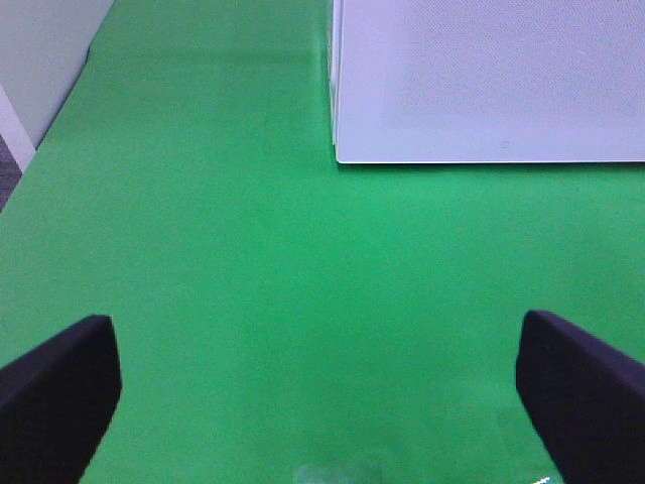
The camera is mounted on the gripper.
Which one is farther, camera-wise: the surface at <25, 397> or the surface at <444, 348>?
the surface at <444, 348>

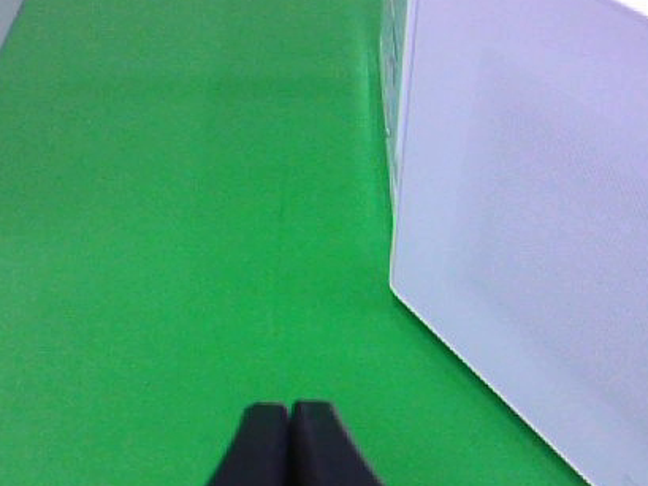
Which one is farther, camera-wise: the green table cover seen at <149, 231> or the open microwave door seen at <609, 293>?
the green table cover

